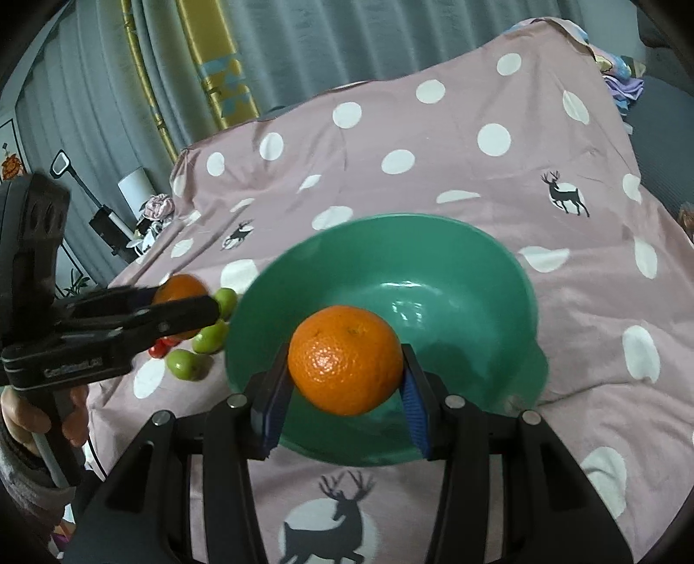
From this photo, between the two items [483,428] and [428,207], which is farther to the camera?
[428,207]

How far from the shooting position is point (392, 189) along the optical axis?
43.9 cm

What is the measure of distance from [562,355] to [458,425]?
0.179 meters

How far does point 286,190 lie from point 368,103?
286 mm

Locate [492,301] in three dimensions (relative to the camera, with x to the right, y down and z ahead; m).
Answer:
(0.113, 0.014, 0.187)

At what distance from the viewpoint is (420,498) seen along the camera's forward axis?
0.123 m

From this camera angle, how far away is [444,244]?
220mm

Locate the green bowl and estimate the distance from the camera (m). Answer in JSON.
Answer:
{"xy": [499, 278], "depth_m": 0.171}

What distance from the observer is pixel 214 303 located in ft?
0.454

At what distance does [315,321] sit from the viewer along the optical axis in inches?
4.31

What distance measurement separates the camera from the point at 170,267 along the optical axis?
1.610ft

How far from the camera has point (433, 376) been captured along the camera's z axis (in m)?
0.093

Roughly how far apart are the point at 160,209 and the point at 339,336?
947 mm

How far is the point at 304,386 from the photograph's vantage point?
0.098 metres

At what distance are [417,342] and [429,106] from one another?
500 mm

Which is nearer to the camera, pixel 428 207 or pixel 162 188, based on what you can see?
pixel 428 207

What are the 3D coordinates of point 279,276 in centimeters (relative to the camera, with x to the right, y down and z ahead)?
(-6.1, -0.6, 23.1)

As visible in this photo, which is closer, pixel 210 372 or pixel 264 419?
pixel 264 419
